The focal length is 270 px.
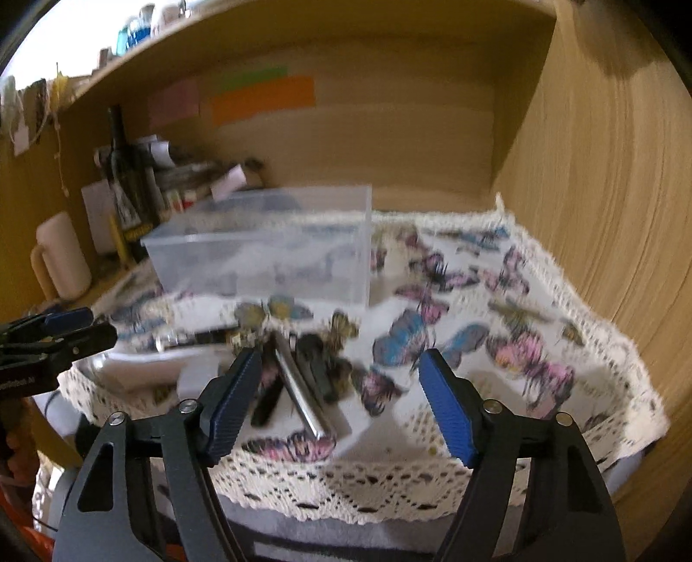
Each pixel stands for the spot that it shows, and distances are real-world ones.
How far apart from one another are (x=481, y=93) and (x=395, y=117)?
0.548 feet

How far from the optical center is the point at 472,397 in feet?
0.249

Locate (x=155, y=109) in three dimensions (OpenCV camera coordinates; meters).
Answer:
(-0.402, -0.389, 0.382)

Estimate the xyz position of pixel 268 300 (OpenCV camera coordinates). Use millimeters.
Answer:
(-71, 13, 261)

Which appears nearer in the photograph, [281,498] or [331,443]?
[281,498]

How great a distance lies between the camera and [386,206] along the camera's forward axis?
474 millimetres

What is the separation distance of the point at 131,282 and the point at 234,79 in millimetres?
399

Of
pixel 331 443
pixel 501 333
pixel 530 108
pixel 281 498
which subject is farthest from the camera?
pixel 530 108

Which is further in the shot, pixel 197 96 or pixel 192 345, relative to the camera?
pixel 197 96

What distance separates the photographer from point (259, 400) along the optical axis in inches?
6.61

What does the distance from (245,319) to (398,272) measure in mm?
170

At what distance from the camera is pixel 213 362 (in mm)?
168

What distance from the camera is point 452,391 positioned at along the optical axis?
0.080m

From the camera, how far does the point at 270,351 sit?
0.193 meters

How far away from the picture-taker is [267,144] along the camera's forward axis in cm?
43.2

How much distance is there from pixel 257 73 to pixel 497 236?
0.493 metres

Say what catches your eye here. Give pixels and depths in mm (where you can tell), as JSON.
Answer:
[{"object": "silver bar", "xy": [301, 389], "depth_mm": 166}, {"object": "clear box", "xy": [268, 255]}, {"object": "butterfly cloth", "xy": [498, 311], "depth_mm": 204}]

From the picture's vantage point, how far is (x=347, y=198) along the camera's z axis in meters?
0.355
